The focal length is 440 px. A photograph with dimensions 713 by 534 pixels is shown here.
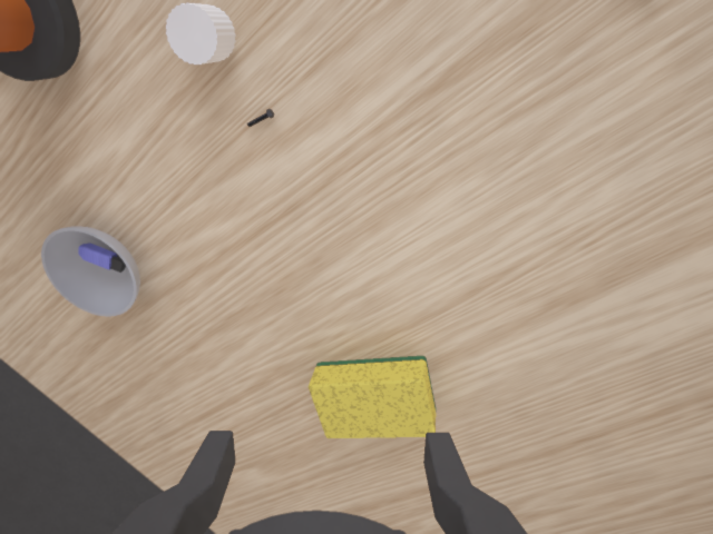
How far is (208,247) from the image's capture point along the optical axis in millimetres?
414

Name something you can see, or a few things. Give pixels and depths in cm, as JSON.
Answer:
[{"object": "plug", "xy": [101, 257], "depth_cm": 42.1}, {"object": "cap", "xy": [199, 33], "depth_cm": 29.7}, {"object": "sponge", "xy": [374, 397], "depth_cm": 41.8}, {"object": "bowl", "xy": [88, 276], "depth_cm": 44.9}, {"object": "bolt", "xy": [262, 118], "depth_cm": 34.2}]

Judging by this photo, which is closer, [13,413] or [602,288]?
[602,288]

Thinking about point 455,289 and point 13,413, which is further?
point 13,413

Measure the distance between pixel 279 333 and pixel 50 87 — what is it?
290mm

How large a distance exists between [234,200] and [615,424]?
1.374 ft

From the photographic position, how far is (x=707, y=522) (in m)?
0.47

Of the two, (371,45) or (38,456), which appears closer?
(371,45)

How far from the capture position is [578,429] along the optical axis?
44.1 centimetres

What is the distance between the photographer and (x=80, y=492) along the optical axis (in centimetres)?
193.3

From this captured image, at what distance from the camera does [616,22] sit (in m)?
0.28

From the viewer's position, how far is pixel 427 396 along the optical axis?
408 mm

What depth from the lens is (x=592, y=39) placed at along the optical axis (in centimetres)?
28.5

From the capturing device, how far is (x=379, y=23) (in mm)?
302

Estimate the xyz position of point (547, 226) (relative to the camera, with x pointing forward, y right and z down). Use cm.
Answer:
(34.8, 15.1, -3.2)

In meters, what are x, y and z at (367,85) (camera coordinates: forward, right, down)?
(0.322, 0.008, -0.133)

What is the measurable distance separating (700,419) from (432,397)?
9.65 inches

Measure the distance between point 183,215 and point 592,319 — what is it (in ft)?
1.22
